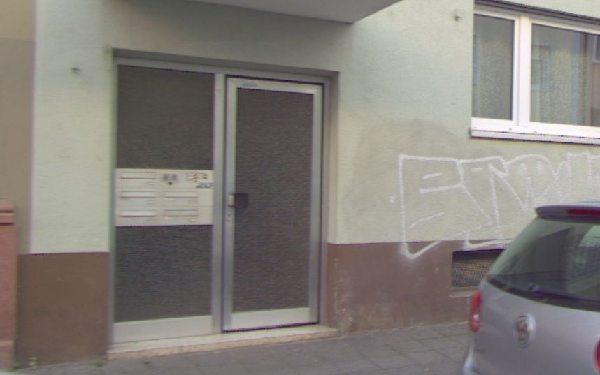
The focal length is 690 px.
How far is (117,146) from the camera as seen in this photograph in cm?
556

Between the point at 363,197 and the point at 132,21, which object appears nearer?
the point at 132,21

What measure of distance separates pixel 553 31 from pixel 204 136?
4048mm

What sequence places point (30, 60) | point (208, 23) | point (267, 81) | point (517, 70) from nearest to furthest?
point (30, 60) → point (208, 23) → point (267, 81) → point (517, 70)

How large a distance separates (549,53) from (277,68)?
323 cm

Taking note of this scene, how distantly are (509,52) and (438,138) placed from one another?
1287mm

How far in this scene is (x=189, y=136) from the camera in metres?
5.74

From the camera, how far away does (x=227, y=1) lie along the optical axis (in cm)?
562

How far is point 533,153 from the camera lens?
6.62m

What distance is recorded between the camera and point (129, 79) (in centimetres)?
567

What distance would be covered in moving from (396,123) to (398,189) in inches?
22.8

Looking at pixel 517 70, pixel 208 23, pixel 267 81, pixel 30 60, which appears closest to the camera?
pixel 30 60

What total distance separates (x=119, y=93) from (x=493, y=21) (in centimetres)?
371

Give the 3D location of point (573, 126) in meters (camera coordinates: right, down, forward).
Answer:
(2.90, -0.62, 6.96)

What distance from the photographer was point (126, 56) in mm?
5528

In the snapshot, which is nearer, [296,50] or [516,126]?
[296,50]

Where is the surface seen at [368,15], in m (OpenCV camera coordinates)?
(0.60, -1.44, 5.97)

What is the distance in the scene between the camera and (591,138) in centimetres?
687

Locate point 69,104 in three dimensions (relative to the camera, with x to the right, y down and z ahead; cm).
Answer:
(-158, -56, 524)

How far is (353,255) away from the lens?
6044mm

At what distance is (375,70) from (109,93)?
7.03 ft

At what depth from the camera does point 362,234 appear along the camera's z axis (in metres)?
6.04

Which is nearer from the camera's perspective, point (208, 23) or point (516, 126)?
point (208, 23)
